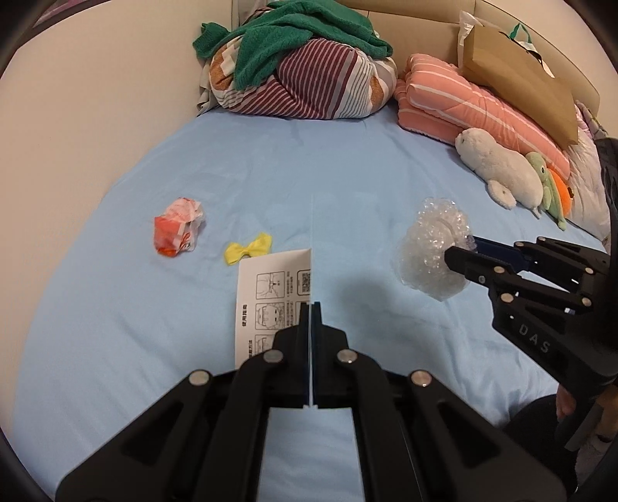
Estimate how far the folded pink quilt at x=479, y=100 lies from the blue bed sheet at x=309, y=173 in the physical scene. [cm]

About 49.3 centimetres.

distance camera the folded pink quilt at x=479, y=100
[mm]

About 394 millimetres.

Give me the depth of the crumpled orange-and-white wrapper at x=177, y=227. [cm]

About 28.2 centimetres.

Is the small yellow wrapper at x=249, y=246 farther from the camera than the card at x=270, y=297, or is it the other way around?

The small yellow wrapper.

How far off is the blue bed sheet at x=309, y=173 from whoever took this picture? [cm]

About 42.1 centimetres.

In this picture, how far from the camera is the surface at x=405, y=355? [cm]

About 24.1 centimetres.

